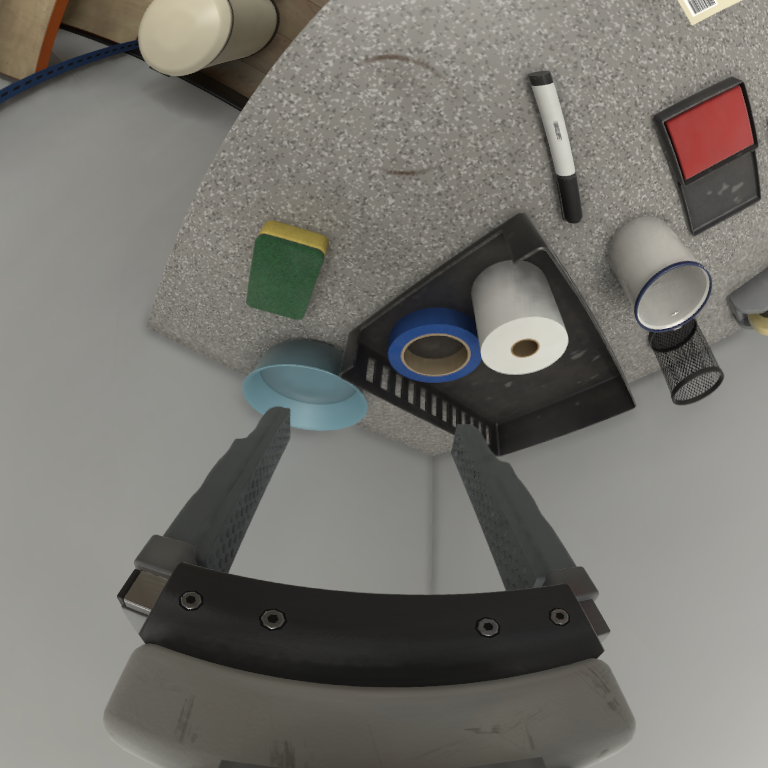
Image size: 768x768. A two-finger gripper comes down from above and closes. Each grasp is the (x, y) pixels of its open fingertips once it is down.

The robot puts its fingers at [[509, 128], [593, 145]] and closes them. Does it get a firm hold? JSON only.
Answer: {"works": true}

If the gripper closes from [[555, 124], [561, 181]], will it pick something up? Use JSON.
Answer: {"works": false, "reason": "too_narrow"}

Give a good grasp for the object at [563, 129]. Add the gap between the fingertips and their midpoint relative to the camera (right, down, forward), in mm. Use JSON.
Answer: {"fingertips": [[536, 154], [578, 145]], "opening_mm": 38, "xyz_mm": [137, -185, 203]}

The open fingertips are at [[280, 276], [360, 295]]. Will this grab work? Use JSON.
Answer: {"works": false, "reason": "finger_hits_object"}

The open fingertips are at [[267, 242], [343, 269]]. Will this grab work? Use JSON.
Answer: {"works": false, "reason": "finger_hits_object"}

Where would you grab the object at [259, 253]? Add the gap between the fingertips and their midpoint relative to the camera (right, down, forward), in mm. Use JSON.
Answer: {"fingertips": [[247, 255], [327, 278]], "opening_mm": 86, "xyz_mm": [-97, -117, 322]}

